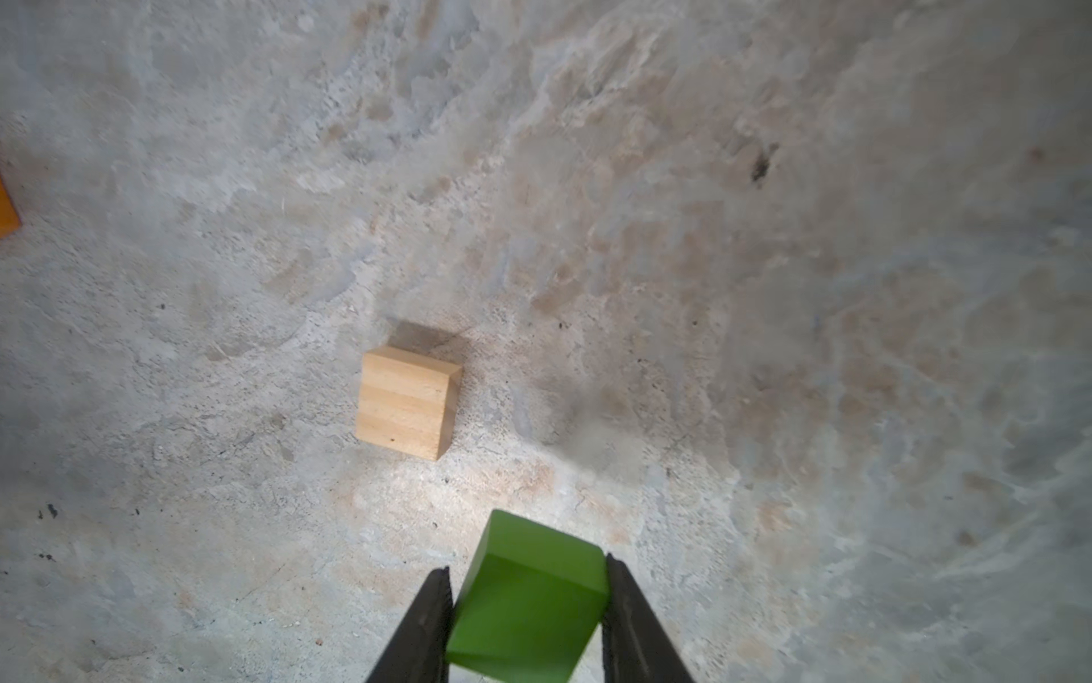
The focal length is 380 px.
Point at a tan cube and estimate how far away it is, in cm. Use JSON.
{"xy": [407, 382], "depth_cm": 12.5}
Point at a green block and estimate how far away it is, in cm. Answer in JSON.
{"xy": [532, 596], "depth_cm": 8.2}
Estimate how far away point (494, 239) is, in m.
0.126
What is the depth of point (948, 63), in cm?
9.9
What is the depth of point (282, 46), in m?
0.126
